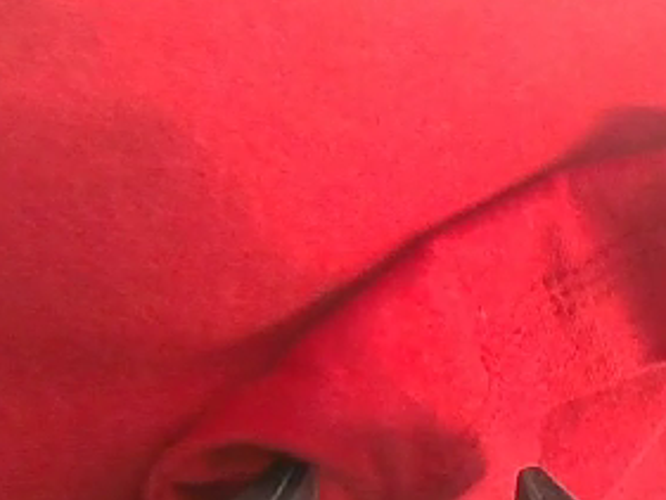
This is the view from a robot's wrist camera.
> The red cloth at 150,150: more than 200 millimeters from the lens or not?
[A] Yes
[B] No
B
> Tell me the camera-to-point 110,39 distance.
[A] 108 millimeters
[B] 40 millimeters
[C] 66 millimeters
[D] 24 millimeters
A
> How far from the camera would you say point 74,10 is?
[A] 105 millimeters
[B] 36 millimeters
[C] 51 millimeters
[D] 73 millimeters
A
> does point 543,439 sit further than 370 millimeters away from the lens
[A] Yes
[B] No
B
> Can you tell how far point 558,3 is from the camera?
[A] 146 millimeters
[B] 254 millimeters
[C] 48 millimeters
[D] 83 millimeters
A
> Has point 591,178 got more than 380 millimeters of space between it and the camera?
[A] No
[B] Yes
A
